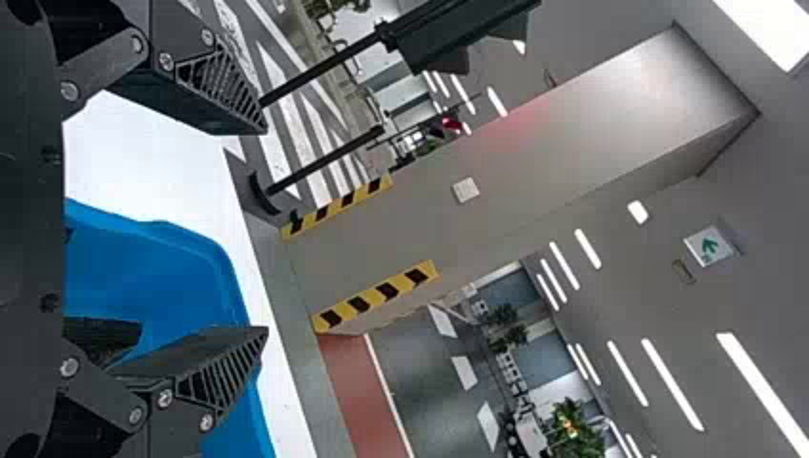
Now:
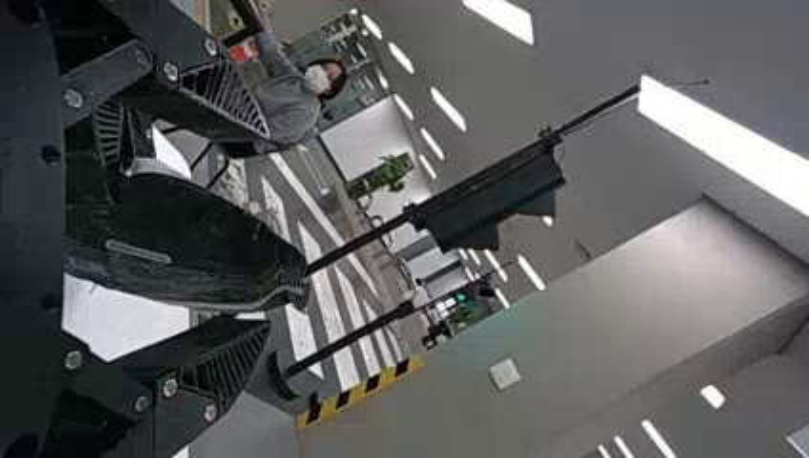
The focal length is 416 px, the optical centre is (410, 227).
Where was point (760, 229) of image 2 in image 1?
[714, 58]
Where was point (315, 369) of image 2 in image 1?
[292, 190]
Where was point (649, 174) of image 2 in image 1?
out of view
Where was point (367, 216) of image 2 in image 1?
[330, 40]
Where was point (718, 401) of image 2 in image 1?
[642, 217]
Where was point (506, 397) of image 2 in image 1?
[466, 209]
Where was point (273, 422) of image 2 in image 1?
[262, 232]
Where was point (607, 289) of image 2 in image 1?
[565, 114]
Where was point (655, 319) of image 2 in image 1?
[602, 142]
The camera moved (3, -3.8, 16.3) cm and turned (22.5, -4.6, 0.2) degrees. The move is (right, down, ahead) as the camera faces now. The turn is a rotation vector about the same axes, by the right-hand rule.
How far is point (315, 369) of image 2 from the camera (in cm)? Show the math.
In image 1: (292, 190)
Lens distortion: small
Corrected for the turn = (292, 190) rotated by (-22.5, 4.6, -0.2) degrees = (324, 357)
Parallax in y = 357 - 369 = -12 px
Pixels from centre = 357 - 227 = 130 px
Depth = (focal length · move down - pixels from centre · move ahead) / parallax = (416 · (-3.8) - 130 · 16.3) / (-12) = (-1580.8 - 2119) / (-12) = -3699.8 / (-12) = 308.3 cm
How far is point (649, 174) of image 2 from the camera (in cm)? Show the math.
In image 1: out of view, so can't triangulate
Estimated depth ≈ 281.0 cm
